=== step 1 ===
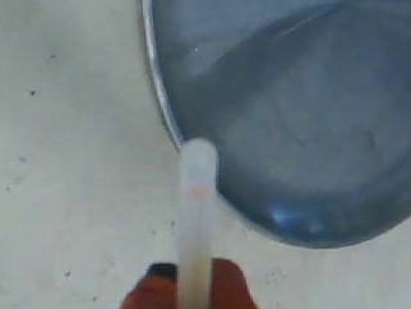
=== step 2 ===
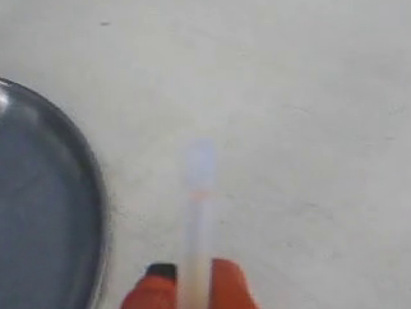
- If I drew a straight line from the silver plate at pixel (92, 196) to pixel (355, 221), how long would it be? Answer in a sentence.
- They're about 14.5 cm apart.
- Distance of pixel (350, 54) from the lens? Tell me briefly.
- About 39.9 cm from the camera.
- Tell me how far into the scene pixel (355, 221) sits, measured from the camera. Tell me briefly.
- 33.7 cm from the camera.
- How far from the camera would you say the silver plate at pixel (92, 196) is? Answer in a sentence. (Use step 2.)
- That's 35.6 cm.
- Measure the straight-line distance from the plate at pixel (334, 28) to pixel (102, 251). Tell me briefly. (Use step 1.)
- Roughly 17.0 cm.
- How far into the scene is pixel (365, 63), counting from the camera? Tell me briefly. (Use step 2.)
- 39.3 cm or so.
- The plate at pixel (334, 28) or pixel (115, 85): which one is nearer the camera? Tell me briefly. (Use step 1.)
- Should be pixel (115, 85).
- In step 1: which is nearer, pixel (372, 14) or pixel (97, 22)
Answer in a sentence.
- Pixel (97, 22) is closer to the camera.
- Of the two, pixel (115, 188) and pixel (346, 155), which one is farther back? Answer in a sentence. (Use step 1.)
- Pixel (346, 155) is the more distant one.
